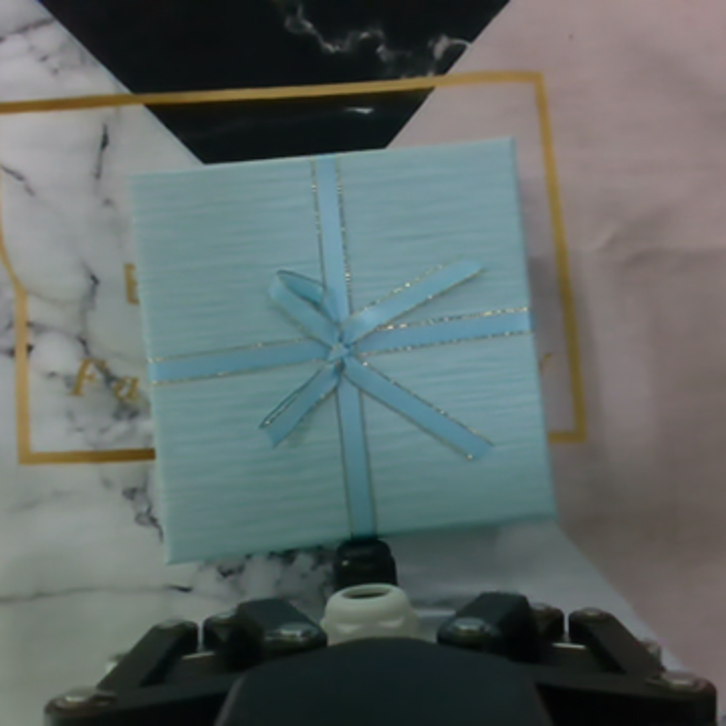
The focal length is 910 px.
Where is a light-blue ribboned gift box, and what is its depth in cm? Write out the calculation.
Pixel: (331, 265)
Edges: (149, 369), (530, 326)
Size in pixels = √((530 - 149)² + (369 - 326)²) = 383 px
True size ≈ 14.8 cm
Depth = focal length × true size / size in pixels = 910 × 14.8 / 383 = 35.2 cm
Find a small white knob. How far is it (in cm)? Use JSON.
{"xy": [366, 612], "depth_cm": 25.8}
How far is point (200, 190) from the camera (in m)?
0.354
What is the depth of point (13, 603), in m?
0.410
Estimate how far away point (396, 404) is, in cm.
35.2
